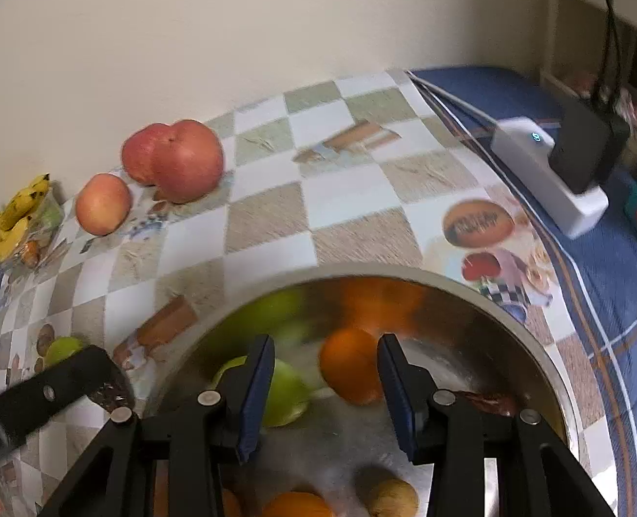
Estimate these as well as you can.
In the real scene, the steel bowl near [510, 321] and the green apple near [288, 394] are separated by 4 in, point to point.
As far as I can tell, the green apple near [288, 394] is 5 in from the camera.
Looking through the camera, the steel bowl near [510, 321] is about 5 in away.
The depth of pixel [486, 328] is 5 in.
Of the two, pixel [535, 183] and pixel [212, 39], the farther is pixel [212, 39].
Pixel [220, 126] and pixel [516, 305] are 14 in apart.
The camera sees pixel [220, 126] at a depth of 13 in.
Between pixel [404, 241] and pixel [438, 403], the one lying at greater depth is pixel [404, 241].
